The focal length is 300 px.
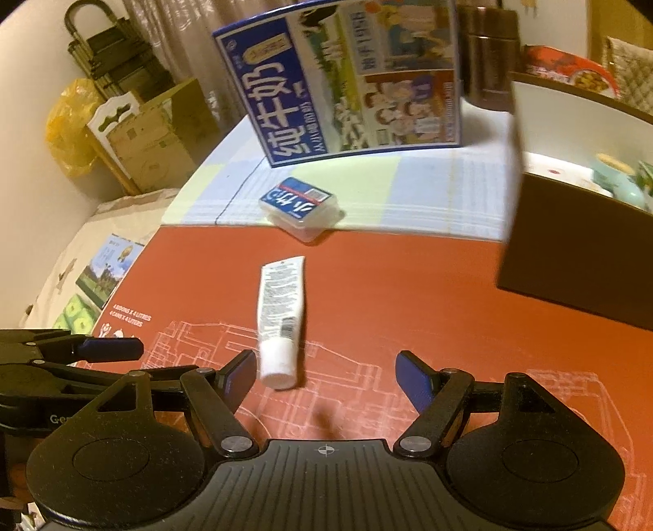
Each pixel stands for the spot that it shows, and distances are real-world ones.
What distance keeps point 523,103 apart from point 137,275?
1.852 feet

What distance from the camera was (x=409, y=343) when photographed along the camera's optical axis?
0.761 feet

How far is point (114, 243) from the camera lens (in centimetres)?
75.1

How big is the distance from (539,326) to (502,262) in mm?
65

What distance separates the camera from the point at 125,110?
3.500 ft

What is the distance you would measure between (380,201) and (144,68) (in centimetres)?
189.0

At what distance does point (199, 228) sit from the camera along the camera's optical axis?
39.6 cm

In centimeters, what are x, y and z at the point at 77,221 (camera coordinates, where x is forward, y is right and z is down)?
(121.1, -131.8, -33.0)

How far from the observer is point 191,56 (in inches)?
48.86

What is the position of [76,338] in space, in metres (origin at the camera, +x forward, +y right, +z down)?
(0.166, -0.181, 0.040)

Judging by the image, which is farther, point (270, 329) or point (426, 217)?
point (426, 217)

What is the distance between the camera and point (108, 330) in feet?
1.06

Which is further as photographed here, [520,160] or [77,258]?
[77,258]

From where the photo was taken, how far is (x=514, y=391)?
0.07 m

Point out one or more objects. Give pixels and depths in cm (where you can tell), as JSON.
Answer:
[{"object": "brown storage box", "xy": [571, 262], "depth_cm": 16.8}, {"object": "clear plastic case", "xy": [301, 208]}]

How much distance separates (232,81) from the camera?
0.31 m

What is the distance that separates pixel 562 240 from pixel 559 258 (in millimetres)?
18

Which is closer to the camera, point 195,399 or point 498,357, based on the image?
point 195,399
